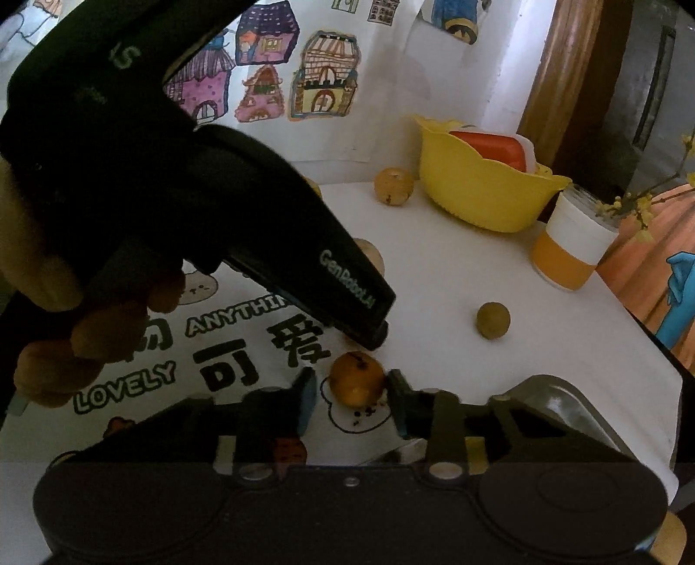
> How far does the camera sit from the orange fruit at (357,378)?
A: 46.1 centimetres
B: 14.7 centimetres
C: 31.4 centimetres
D: 21.5 centimetres
B
> Tell me how far into the scene the point at (498,274) sits, measured from the camera.
A: 233.4 centimetres
B: 118.7 centimetres
C: 60.3 centimetres
D: 30.7 centimetres
D
> Okay, the point at (215,369) versus the point at (442,164): which one's closer to the camera?
A: the point at (442,164)
B: the point at (215,369)
B
